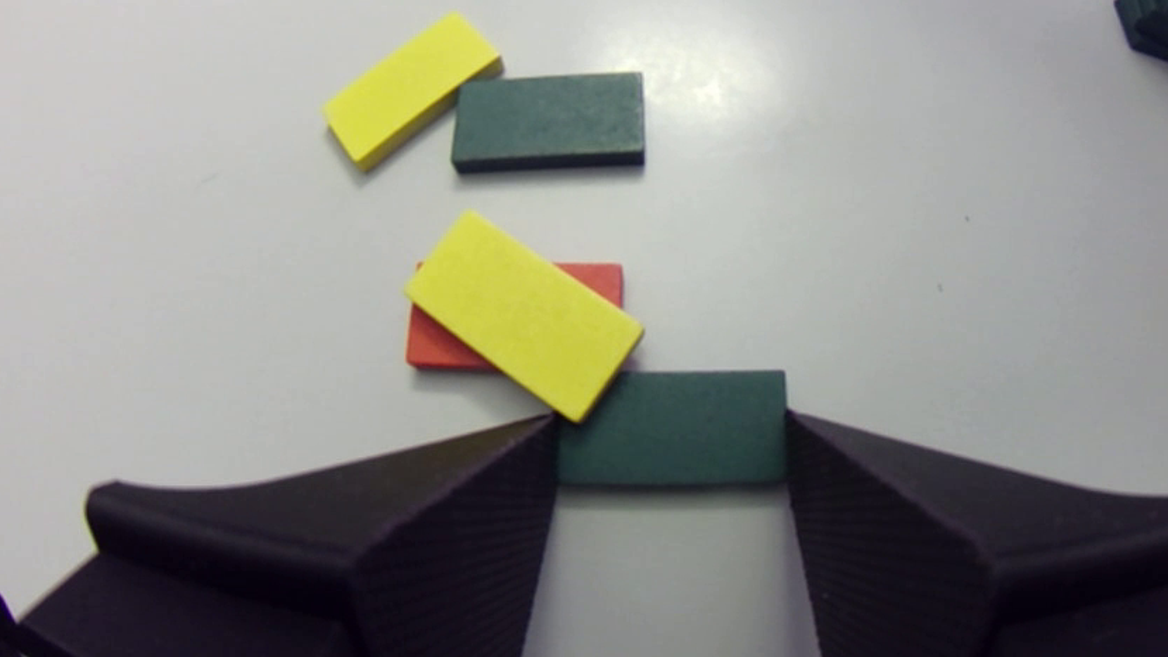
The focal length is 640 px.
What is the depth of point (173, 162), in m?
0.14
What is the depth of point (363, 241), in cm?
12.8
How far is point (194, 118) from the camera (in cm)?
14.0
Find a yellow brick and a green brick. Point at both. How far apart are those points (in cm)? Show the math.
Yellow brick: pixel (549, 332), depth ≈ 11.2 cm
Green brick: pixel (680, 426), depth ≈ 12.4 cm
Gap across the image ≈ 3.1 cm
Depth gap = 12.4 - 11.2 = 1.2 cm
Straight-line distance = sqrt(gap across the image^2 + depth gap^2) = sqrt(3.1^2 + 1.2^2) = 3.3 cm
